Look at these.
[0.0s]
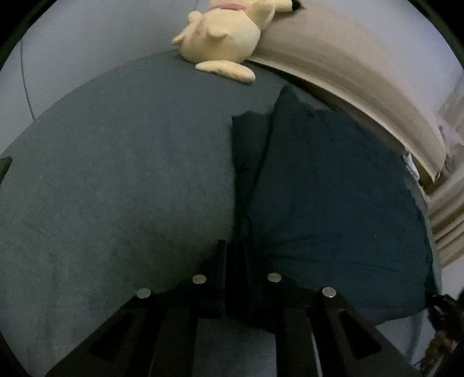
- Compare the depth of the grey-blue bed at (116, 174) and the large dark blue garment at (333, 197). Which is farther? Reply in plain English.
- Seen from the camera, of the grey-blue bed at (116, 174) and the large dark blue garment at (333, 197) the further one is the large dark blue garment.
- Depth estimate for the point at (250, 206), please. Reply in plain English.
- From where the picture was taken, the point at (250, 206) is about 131 millimeters away.
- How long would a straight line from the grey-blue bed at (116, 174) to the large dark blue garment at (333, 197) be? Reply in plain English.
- The grey-blue bed at (116, 174) and the large dark blue garment at (333, 197) are 203 millimeters apart.
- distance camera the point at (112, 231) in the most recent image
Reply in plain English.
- Relative to the camera, the point at (112, 231) in the most recent image sits at a depth of 102 millimeters.
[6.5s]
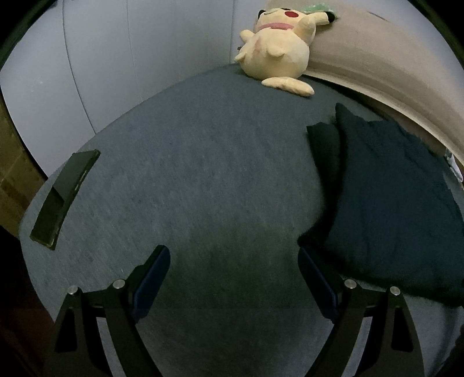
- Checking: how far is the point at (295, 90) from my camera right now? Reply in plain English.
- The distance from the camera to the point at (295, 90) is 316 millimeters.
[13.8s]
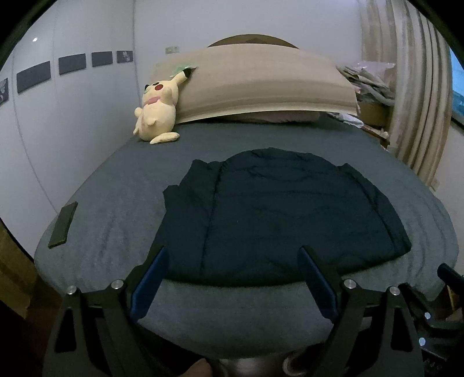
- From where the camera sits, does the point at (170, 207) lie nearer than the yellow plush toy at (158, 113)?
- Yes.
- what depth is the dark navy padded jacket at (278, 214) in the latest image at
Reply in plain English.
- Measured from the camera, the dark navy padded jacket at (278, 214) in the latest image is 293 millimeters away.
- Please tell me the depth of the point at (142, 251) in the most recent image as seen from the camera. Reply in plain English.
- The distance from the camera to the point at (142, 251) in the most recent image comes out to 270 millimeters.
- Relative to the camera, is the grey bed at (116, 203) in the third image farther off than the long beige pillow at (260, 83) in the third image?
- No.
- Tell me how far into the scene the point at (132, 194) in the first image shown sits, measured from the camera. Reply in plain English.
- The point at (132, 194) in the first image shown has a depth from the camera of 121 millimeters.
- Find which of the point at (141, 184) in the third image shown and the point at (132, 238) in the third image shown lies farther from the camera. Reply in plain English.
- Checking the point at (141, 184) in the third image shown against the point at (132, 238) in the third image shown, the farther from the camera turns out to be the point at (141, 184) in the third image shown.
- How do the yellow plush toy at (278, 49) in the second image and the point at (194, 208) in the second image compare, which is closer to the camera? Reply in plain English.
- Between the yellow plush toy at (278, 49) in the second image and the point at (194, 208) in the second image, the one more in the foreground is the point at (194, 208) in the second image.
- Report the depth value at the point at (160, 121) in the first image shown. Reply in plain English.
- The point at (160, 121) in the first image shown is at a depth of 170 millimeters.
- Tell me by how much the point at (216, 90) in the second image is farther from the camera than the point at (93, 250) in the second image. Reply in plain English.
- Compared with the point at (93, 250) in the second image, the point at (216, 90) in the second image is farther from the lens by 181 millimeters.
